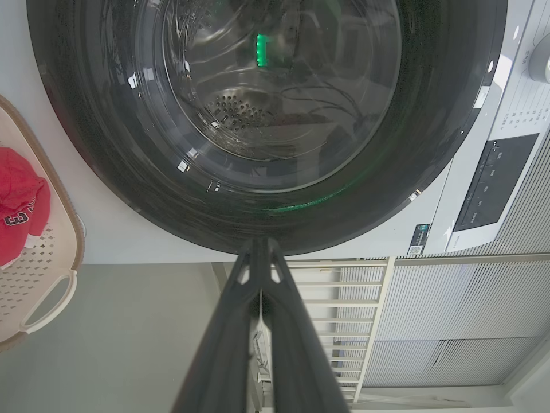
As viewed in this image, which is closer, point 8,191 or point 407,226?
point 8,191

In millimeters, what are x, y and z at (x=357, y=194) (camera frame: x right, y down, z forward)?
(107, -15, 364)

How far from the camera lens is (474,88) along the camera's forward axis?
0.275m

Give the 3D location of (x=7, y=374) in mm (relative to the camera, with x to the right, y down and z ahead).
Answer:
(-455, 288, 433)

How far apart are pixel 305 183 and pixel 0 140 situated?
41.2 cm

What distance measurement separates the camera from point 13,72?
1.008ft

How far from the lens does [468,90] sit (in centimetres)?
27.8

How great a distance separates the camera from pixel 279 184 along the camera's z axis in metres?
0.396

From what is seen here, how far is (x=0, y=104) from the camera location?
1.030 ft

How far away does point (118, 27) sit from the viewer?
0.271 meters

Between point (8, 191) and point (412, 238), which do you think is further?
point (412, 238)

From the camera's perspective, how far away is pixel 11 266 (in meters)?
0.386

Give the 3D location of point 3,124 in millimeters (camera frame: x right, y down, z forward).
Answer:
(-349, -106, 326)

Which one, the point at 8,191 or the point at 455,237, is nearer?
the point at 8,191

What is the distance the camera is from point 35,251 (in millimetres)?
405

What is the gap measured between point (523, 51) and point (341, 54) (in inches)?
7.57

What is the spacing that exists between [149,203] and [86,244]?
8.06 inches

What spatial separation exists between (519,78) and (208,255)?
481mm

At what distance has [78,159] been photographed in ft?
1.228

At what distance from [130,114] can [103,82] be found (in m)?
0.042

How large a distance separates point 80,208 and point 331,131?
40.0 cm
